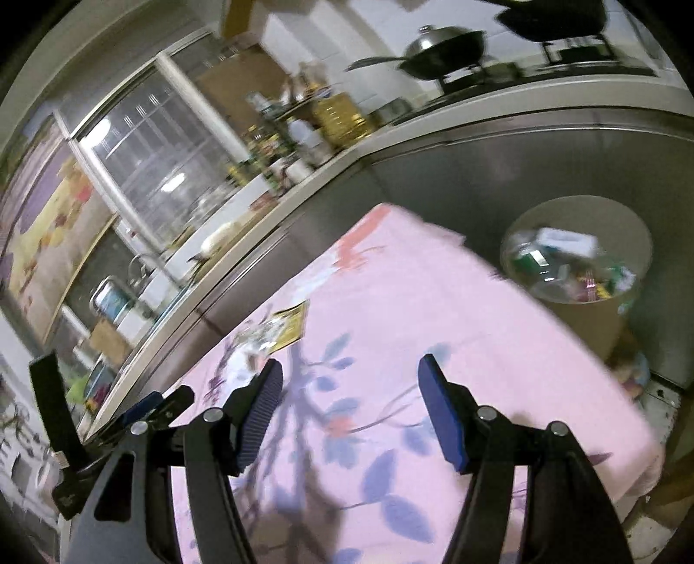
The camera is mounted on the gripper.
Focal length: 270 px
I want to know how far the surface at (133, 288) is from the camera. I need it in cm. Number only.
101.7
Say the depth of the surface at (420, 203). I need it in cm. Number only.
80.8
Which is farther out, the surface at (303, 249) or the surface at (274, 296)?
surface at (303, 249)
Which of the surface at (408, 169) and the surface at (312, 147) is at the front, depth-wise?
surface at (408, 169)
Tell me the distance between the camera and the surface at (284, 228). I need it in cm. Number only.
81.0
